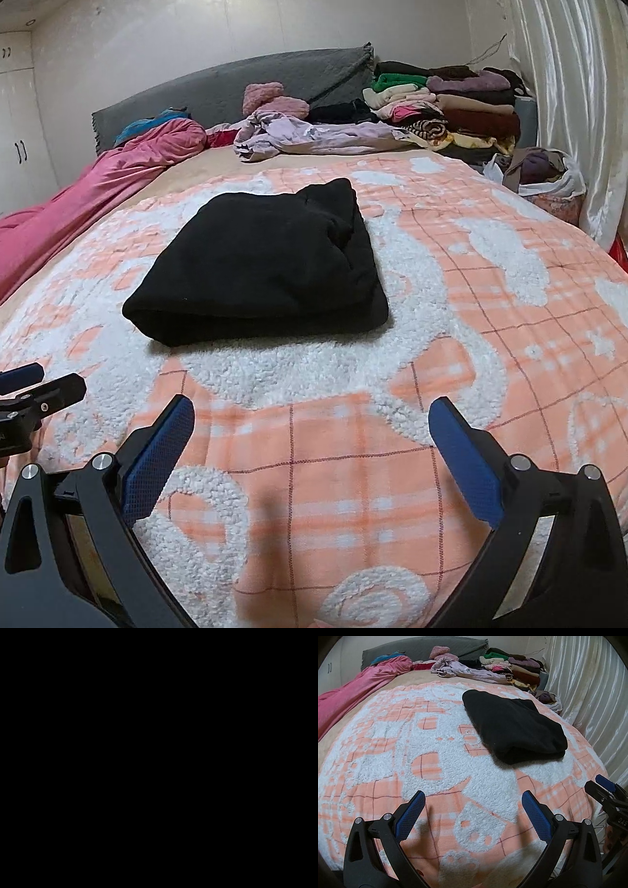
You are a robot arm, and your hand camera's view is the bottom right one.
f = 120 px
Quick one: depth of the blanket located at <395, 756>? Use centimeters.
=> 16.8 cm.
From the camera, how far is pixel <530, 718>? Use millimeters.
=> 223 mm.
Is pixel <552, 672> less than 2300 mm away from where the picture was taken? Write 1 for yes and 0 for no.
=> 1
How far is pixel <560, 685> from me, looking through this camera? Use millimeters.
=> 1156 mm.
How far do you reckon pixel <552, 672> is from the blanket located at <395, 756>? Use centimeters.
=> 218.0 cm.
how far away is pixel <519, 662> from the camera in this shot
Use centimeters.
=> 124.3 cm.
